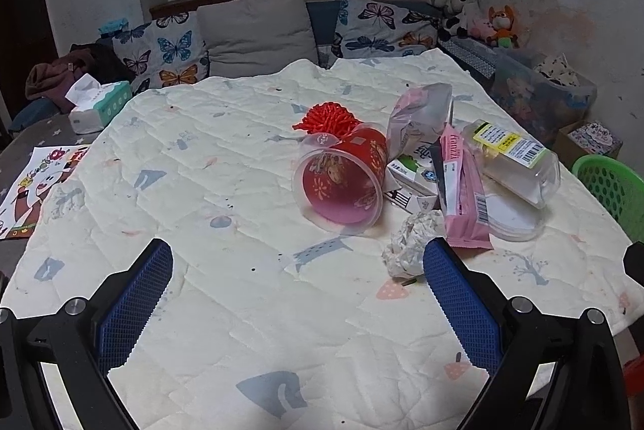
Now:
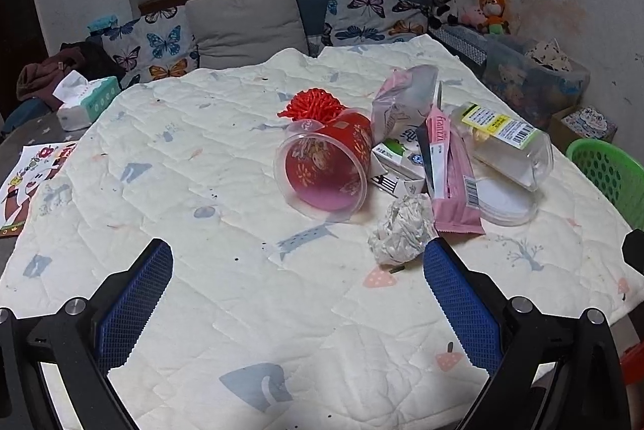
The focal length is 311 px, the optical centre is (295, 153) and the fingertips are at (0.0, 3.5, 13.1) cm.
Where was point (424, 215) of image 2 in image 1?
[438, 231]
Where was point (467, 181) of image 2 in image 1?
[477, 198]
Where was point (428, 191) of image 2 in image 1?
[441, 207]
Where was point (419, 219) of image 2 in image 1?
[433, 234]
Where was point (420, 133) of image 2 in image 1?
[434, 150]
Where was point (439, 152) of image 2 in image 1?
[452, 170]
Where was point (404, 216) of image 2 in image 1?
[418, 232]
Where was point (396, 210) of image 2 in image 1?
[410, 226]
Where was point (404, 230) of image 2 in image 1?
[418, 245]
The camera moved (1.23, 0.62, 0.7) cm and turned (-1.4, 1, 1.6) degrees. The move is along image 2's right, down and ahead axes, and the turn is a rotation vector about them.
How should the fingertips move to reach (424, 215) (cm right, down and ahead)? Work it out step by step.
Same point in image 1: (438, 231)
Lens distortion: too large to triangulate
Depth by eye ≈ 22.9 cm
Right of the camera ≈ 10.3 cm
Down from the camera ≈ 4.9 cm
From the fingertips = (right, down, depth) - fingertips = (10.3, 4.9, 22.9) - (0.0, 3.5, 13.1) = (10.3, 1.4, 9.8) cm
Between the fingers? no
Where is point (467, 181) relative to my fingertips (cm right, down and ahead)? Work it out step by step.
Same point in image 1: (477, 198)
Lens distortion: too large to triangulate
Depth by eye ≈ 25.9 cm
Right of the camera ≈ 16.1 cm
Down from the camera ≈ 2.6 cm
From the fingertips = (right, down, depth) - fingertips = (16.1, 2.6, 25.9) - (0.0, 3.5, 13.1) = (16.1, -0.9, 12.8) cm
Between the fingers? no
